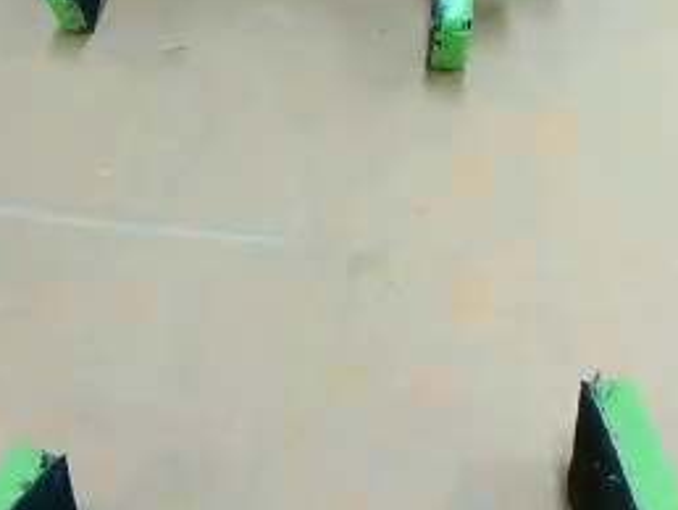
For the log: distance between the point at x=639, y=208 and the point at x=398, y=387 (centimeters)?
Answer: 7.2 cm
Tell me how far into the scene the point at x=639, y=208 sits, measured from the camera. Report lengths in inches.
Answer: 7.8 in
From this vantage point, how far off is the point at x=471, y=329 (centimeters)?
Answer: 17.5 cm
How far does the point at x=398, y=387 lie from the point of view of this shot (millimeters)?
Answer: 164 mm
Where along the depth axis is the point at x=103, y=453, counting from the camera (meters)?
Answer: 0.153 m
